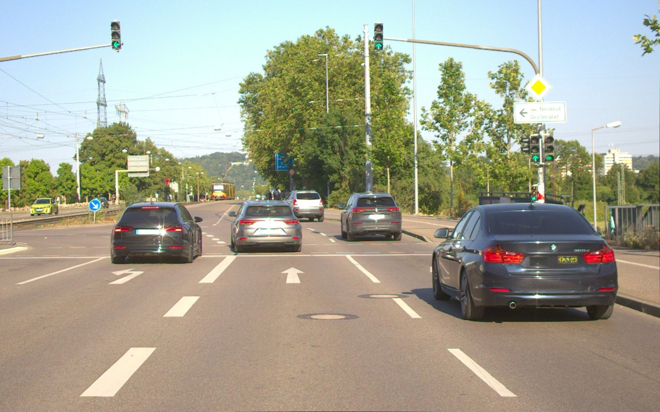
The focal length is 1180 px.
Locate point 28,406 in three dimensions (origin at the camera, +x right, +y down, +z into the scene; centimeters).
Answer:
(-220, 149, 865)

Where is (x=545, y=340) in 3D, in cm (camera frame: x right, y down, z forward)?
(233, 147, 1259)

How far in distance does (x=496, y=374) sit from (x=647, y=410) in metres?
1.91

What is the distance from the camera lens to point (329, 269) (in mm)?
25283

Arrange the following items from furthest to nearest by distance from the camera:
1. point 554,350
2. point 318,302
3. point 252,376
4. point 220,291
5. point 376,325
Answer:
point 220,291 > point 318,302 > point 376,325 > point 554,350 > point 252,376

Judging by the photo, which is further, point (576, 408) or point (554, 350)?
point (554, 350)

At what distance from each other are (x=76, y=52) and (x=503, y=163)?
77.9ft

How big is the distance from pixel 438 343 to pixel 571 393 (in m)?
3.34

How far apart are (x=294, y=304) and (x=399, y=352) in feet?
17.2

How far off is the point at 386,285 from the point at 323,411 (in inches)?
477

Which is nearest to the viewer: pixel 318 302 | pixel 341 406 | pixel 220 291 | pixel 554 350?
pixel 341 406

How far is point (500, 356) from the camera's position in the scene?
1137 centimetres

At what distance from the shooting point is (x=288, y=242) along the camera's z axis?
31.0 m

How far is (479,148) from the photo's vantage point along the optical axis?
206 feet

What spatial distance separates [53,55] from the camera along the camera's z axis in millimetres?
34537

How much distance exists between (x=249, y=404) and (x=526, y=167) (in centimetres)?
4306

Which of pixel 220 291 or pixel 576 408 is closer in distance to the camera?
pixel 576 408

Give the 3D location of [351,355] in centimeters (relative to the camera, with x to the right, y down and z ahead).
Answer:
(23, 149, 1153)

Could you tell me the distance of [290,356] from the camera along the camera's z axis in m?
11.4

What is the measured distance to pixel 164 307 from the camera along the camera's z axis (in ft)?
53.5

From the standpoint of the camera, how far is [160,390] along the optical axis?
371 inches

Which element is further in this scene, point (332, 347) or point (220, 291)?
point (220, 291)

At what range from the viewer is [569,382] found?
9.89 metres
